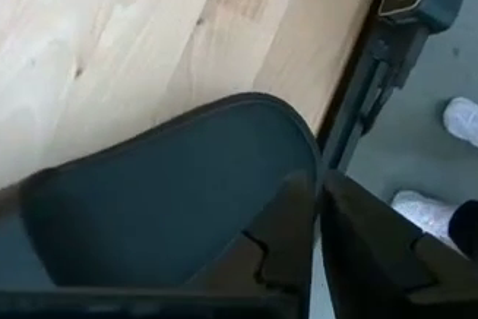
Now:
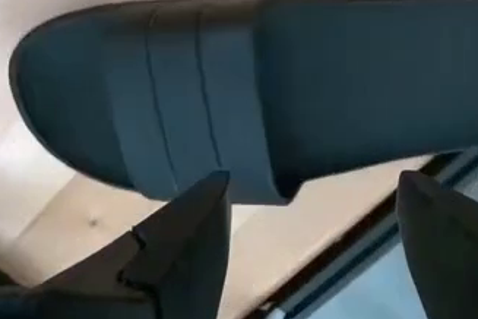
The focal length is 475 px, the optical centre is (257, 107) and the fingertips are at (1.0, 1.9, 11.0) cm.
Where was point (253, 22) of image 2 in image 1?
[19, 208]
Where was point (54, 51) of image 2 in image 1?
out of view
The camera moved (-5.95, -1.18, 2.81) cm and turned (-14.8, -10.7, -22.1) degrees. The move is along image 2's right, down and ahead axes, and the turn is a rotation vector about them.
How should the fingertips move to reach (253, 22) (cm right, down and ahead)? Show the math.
In image 1: (19, 208)
Lens distortion: small
With the camera's turn undone = (19, 208) rotated by (14.8, 10.7, 22.1) degrees = (124, 10)
Shift in x = 124 - 253 = -129 px
Pixels from centre = 124 - 257 = -133 px
Depth = (focal length * move right - pixels from centre * move ahead) / shift = (475 * (-5.95) - (-133) * 2.81) / (-129) = (-2826.25 - (-373.73)) / (-129) = -2452.52 / (-129) = 19.0 cm
Right of the camera = (x - centre x) * depth / focal length = (253 - 257) * 19.0 / 475 = -0.2 cm
Down from the camera = (y - centre y) * depth / focal length = (22 - 107) * 19.0 / 475 = -3.4 cm
From the fingertips = (right, down, depth) - fingertips = (-0.2, -3.4, 19.0) - (1.0, 1.9, 11.0) = (-1.2, -5.3, 8.0) cm
If I closed now, would that point be between the fingertips? no
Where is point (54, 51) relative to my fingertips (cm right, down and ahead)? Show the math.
In image 1: out of view, so can't triangulate
Depth by eye ~ 22.9 cm
Right of the camera = (x - centre x) * depth / focal length = (54 - 257) * 22.9 / 475 = -9.8 cm
Down from the camera = (y - centre y) * depth / focal length = (51 - 107) * 22.9 / 475 = -2.7 cm
From the fingertips = (right, down, depth) - fingertips = (-9.8, -2.7, 22.9) - (1.0, 1.9, 11.0) = (-10.8, -4.6, 11.9) cm
If I closed now, would that point be between the fingertips? no
